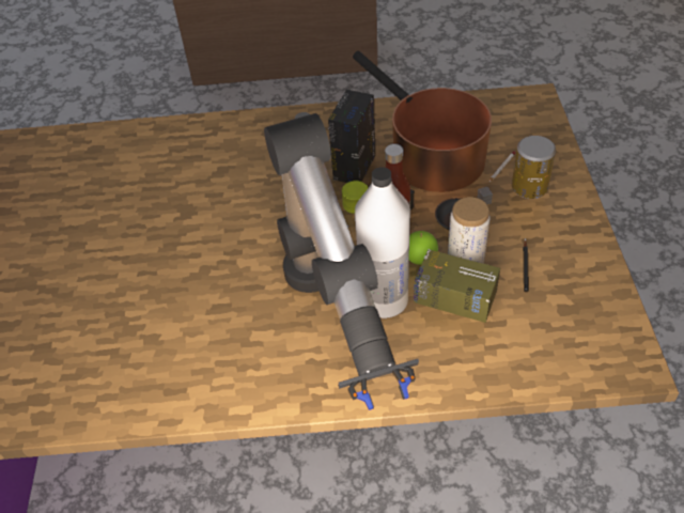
[request] What's the depth to the jar at pixel <469, 229>? Report lengths in m. Just the number.
[reply] 1.36
[request] What's the camera's distance to the bottle at pixel <386, 241>? Report lengths in m. Just the number.
[reply] 1.25
[request] depth of the point at <424, 112>
Report lengths in m. Just the number.
[reply] 1.68
[request] hey which is further back, the box at pixel <456, 285> or the point at <203, 167>
[reply] point at <203, 167>
